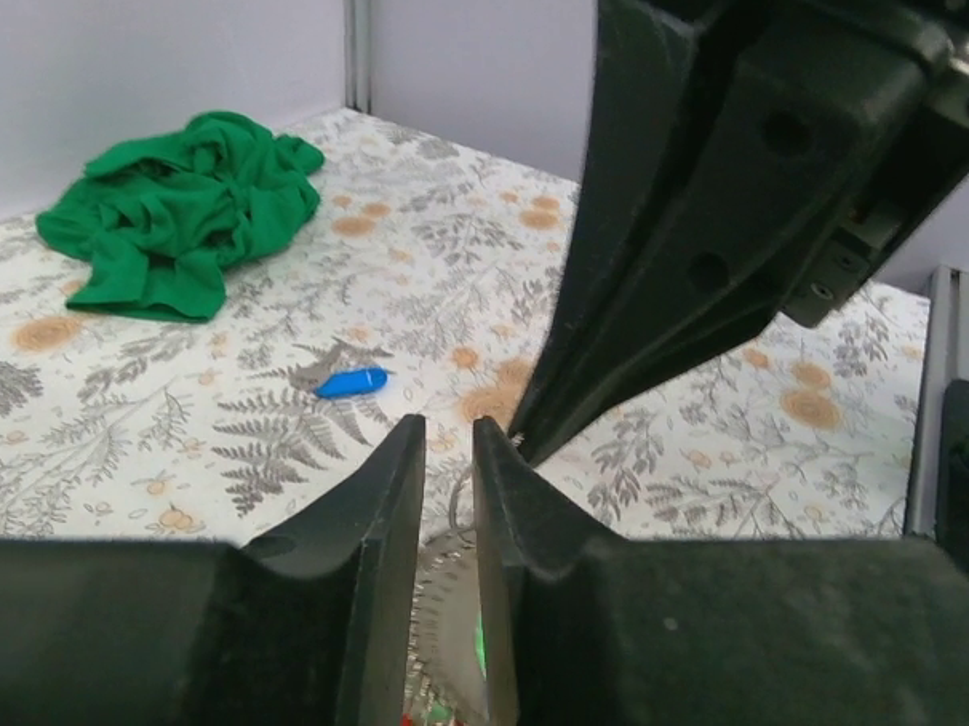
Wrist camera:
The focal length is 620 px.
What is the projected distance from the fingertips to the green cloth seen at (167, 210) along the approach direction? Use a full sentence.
In the pointing direction, the distance still to close between the jaws and the green cloth seen at (167, 210) is 304 mm.

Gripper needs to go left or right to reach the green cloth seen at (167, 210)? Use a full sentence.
Aligning the TCP with the green cloth seen at (167, 210) requires a shift to the left.

